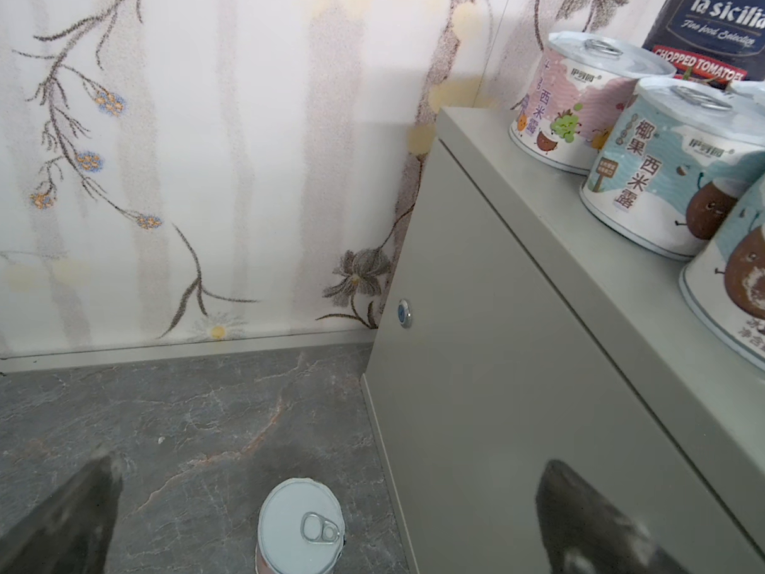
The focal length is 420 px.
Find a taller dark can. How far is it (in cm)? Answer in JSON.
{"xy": [728, 30], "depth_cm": 24.9}
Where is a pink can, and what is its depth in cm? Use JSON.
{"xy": [299, 541], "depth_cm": 35.3}
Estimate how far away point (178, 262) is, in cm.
50.5
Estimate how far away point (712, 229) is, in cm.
20.1
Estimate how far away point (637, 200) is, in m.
0.216
